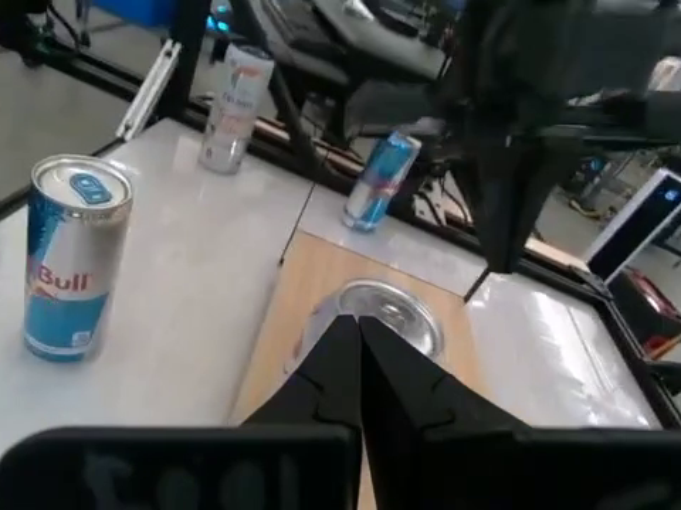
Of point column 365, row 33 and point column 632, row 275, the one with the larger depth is point column 632, row 275.
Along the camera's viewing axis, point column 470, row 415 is 2.5 in out.
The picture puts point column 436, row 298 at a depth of 19.8 in.
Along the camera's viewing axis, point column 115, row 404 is 11.7 in out.
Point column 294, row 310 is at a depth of 15.3 in.
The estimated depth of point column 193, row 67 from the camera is 24.8 in.
